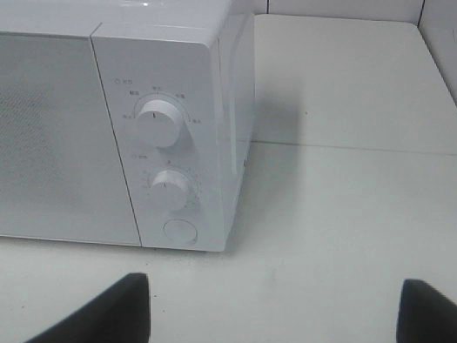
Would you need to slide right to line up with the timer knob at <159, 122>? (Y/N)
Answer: N
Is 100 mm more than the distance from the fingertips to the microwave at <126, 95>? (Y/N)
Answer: N
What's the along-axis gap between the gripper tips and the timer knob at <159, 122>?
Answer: roughly 25.4 cm
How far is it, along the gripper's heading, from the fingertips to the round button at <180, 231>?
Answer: roughly 31.4 cm
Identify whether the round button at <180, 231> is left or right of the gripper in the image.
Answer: left
